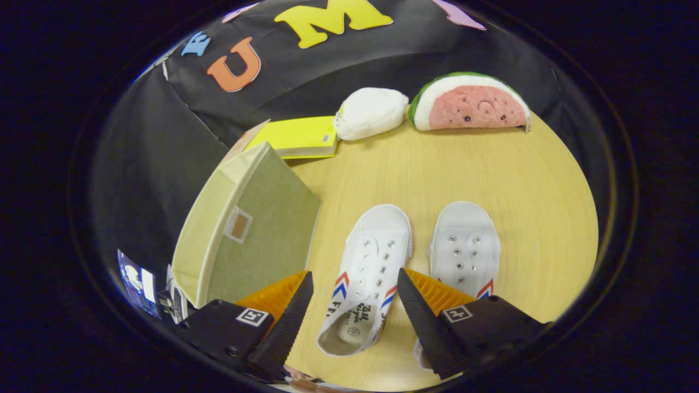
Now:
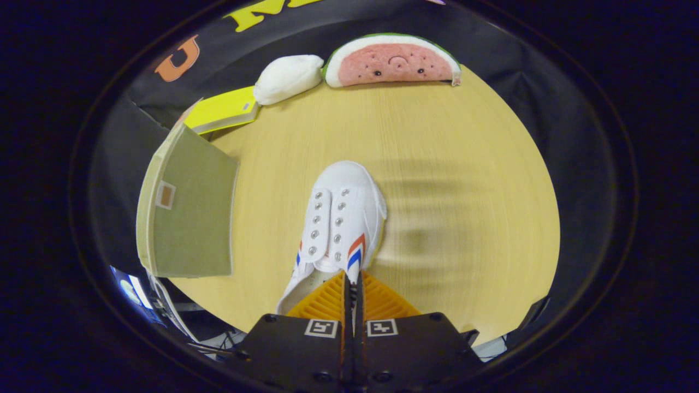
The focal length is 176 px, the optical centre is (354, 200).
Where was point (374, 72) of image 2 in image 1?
[465, 117]
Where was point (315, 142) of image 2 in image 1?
[415, 188]
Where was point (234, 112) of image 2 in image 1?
[312, 142]
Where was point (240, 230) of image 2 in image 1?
[320, 273]
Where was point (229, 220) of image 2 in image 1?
[305, 260]
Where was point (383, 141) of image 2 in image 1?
[482, 192]
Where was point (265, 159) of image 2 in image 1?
[357, 199]
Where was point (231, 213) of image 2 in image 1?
[308, 253]
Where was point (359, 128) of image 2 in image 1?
[457, 177]
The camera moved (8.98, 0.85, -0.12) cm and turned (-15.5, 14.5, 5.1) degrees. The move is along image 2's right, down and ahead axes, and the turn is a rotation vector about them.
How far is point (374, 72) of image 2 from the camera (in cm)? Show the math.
In image 1: (465, 117)
Lens distortion: too large to triangulate
Estimated depth ≈ 24.4 cm
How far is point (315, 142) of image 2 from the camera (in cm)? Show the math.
In image 1: (415, 188)
Lens distortion: too large to triangulate
Estimated depth ≈ 27.9 cm
